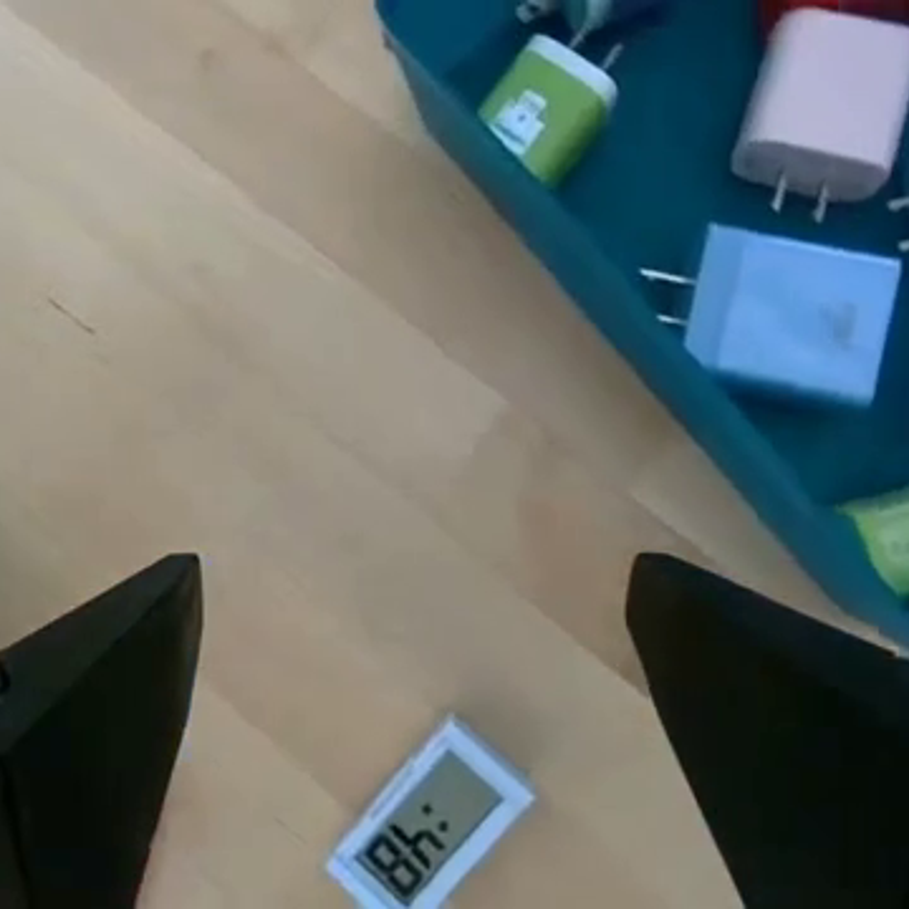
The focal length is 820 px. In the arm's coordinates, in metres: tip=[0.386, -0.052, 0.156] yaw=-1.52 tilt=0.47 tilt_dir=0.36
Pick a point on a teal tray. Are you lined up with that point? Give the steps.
Teal tray: at (619, 291)
Where the gripper would land: (460, 547)
Gap right in the picture: about 0.045 m
Gap up in the picture: about 0.070 m
Picture right, in the arm's axes = (cos(yaw), sin(yaw)) = (cos(-1.52), sin(-1.52)) = (0.051, -0.999)
Picture up, in the arm's axes = (-sin(yaw), cos(yaw)) = (0.999, 0.051)
Move = gap right * picture right + gap up * picture up = 0.045 * (0.051, -0.999) + 0.070 * (0.999, 0.051) = (0.072, -0.041) m
Goal = tip + move = (0.386, -0.052) + (0.072, -0.041) = (0.458, -0.093) m
Length of the move = sqrt(0.072^2 + (-0.041)^2) = 0.083 m
Lined up (within 0.02 m)? 0.083 >= 0.02, so no
